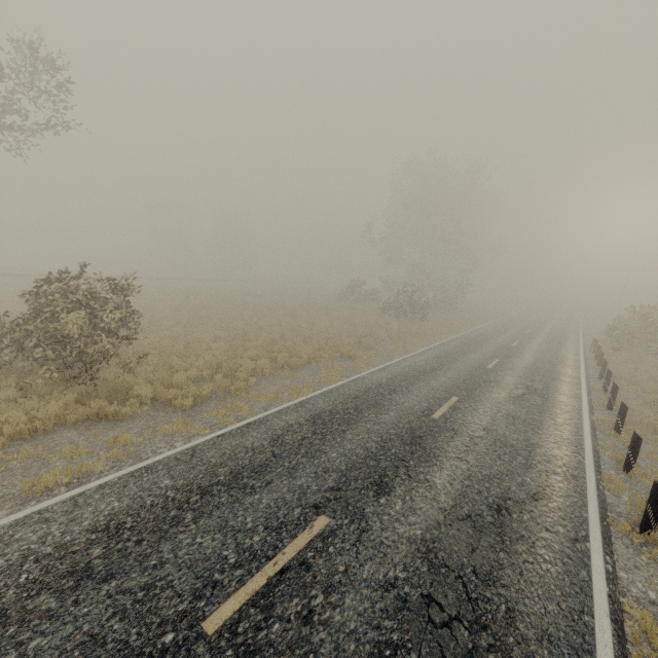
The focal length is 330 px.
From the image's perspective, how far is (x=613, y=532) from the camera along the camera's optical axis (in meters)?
6.02

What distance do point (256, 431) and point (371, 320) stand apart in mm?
19703

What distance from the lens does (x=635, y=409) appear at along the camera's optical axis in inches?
493

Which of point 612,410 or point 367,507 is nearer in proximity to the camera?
point 367,507

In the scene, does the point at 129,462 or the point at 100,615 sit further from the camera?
the point at 129,462

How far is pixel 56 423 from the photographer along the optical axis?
8016 millimetres

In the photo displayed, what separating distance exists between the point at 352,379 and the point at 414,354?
600 cm

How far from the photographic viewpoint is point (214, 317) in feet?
72.8

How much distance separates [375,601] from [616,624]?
3183 mm

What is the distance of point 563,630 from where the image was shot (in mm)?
4066

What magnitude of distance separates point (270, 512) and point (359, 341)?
47.6ft

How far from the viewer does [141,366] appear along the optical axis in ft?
38.9

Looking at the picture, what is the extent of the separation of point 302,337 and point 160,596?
45.2 ft

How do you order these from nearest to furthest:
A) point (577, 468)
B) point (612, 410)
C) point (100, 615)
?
point (100, 615)
point (577, 468)
point (612, 410)

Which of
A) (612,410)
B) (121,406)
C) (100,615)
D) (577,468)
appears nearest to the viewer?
(100,615)

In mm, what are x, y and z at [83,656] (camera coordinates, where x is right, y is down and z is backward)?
(-2462, 3287, -3303)

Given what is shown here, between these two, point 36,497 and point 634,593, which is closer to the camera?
point 634,593

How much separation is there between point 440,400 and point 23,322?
492 inches

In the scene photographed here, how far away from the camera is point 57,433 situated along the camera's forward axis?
7562 mm

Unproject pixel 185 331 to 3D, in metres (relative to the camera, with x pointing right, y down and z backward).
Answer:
(-7.97, 0.14, -18.28)

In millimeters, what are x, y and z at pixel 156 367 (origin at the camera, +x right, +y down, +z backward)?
(-6555, 1468, -12523)

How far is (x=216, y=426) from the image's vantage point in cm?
848

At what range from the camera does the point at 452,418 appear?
955 centimetres
